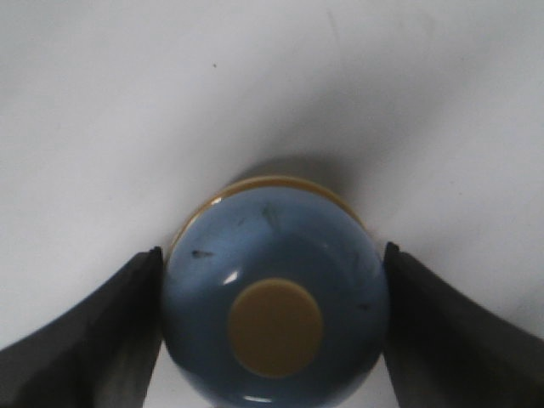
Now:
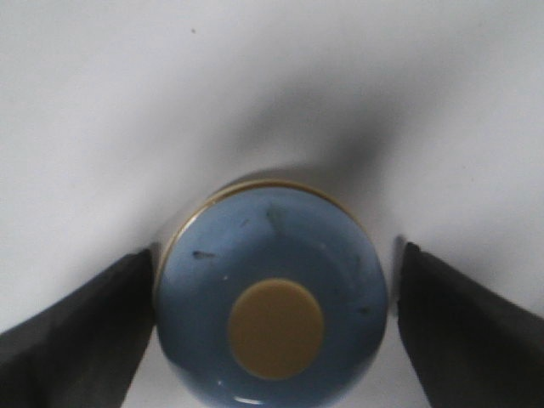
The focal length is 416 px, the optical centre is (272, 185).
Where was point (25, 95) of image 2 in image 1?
[64, 125]
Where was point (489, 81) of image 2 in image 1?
[461, 112]
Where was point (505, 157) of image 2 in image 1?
[477, 178]
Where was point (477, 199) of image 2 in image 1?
[453, 214]
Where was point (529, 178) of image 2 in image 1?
[498, 196]
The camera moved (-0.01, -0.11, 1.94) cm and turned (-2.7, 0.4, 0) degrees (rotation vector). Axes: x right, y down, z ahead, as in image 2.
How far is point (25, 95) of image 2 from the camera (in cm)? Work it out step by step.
Match in image 1: (64, 125)
Lens distortion: small
Without the rotation = (64, 125) rotated by (2.7, -0.4, 0) degrees = (59, 105)
Parallax in x = 59 - 25 = 34 px
Pixels from centre = 59 - 272 = -213 px
Depth = (focal length * move right - pixels from centre * move ahead) / parallax = (416 * (-0.01) - (-213) * 1.94) / 34 = (-4.16 - (-413.22)) / 34 = 409.06 / 34 = 12.0 cm
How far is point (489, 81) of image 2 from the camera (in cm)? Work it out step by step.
Match in image 1: (461, 112)
Lens distortion: small
Without the rotation = (461, 112) rotated by (2.7, -0.4, 0) degrees = (459, 92)
Parallax in x = 459 - 489 = -30 px
Pixels from centre = 459 - 272 = 187 px
Depth = (focal length * move right - pixels from centre * move ahead) / parallax = (416 * (-0.01) - 187 * 1.94) / (-30) = (-4.16 - 362.78) / (-30) = -366.94 / (-30) = 12.2 cm
